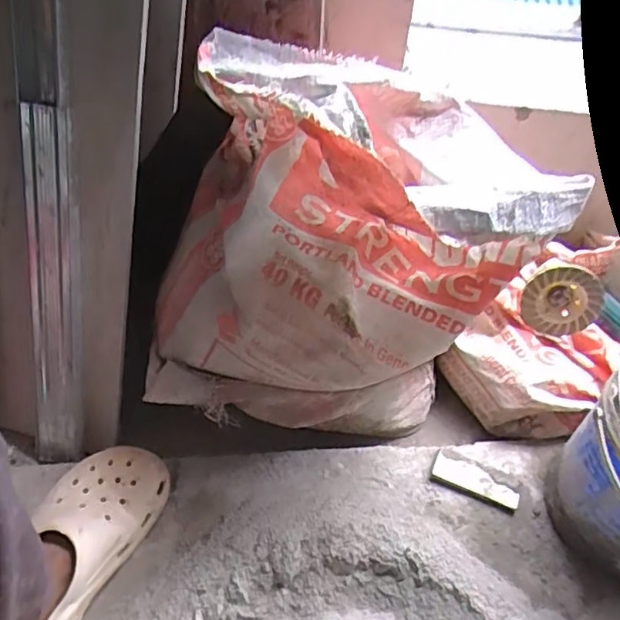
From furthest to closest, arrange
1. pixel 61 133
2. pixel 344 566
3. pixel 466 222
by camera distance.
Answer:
pixel 344 566
pixel 61 133
pixel 466 222

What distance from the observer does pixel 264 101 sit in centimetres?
44.3

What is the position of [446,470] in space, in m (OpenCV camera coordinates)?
(0.163, 0.192, 0.709)

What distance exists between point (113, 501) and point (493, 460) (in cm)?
44.3

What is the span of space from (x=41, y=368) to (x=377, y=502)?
1.389ft

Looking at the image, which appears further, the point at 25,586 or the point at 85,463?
the point at 85,463

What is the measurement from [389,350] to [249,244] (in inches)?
6.28

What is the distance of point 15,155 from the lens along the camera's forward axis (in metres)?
0.579

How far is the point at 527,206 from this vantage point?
0.441m

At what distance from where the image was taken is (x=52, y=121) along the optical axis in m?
0.540

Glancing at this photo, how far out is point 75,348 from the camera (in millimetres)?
682

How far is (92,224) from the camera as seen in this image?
1.993 ft

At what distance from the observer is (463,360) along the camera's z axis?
0.761m

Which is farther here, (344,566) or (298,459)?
(298,459)

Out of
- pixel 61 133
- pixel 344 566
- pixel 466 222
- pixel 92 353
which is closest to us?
pixel 466 222

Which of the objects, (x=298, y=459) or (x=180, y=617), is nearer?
(x=180, y=617)

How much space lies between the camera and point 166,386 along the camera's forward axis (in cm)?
64.3

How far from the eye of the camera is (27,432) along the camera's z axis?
2.396 feet

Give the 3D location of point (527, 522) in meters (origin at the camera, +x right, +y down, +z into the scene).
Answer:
(0.249, 0.243, 0.678)

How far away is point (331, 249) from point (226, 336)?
14.7 centimetres

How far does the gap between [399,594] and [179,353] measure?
34.3 cm

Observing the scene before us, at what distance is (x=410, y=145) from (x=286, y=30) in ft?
0.656

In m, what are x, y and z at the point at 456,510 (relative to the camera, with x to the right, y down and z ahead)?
(0.171, 0.232, 0.687)
